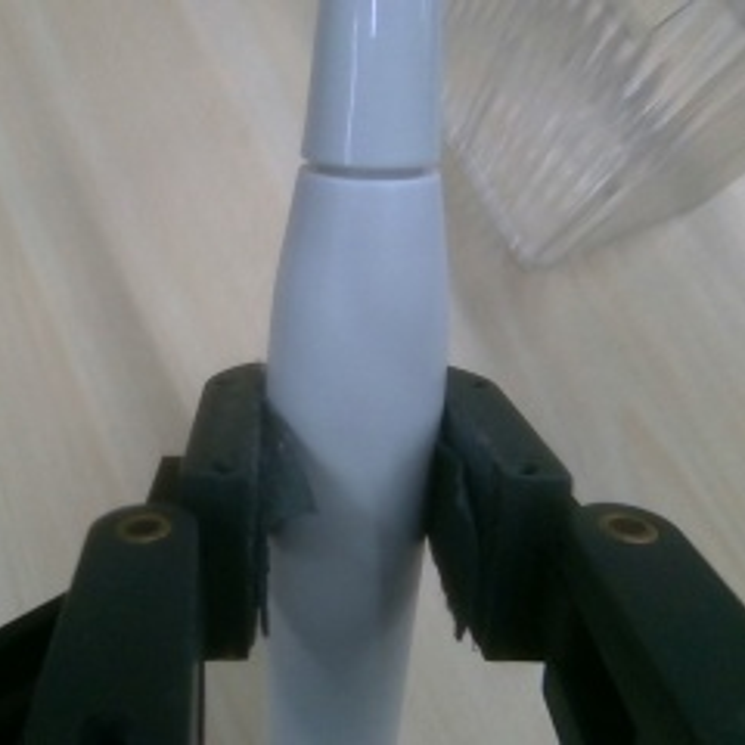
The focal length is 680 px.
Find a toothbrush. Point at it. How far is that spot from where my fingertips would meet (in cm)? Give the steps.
Where the fingertips would meet: at (334, 411), depth ~ 11.2 cm
Toothbrush: at (358, 333), depth ~ 8.1 cm
Ahead = object depth - fingertip depth = 8.1 - 11.2 = -3.1 cm
Right of the fingertips ~ 0.0 cm
Down from the fingertips ~ -1.1 cm
Straight-line distance = sqrt(ahead**2 + right**2 + down**2) = sqrt((-3.1)**2 + 0.0**2 + (-1.1)**2) = 3.3 cm
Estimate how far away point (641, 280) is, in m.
0.215
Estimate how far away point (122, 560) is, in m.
0.064
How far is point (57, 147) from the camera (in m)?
0.216
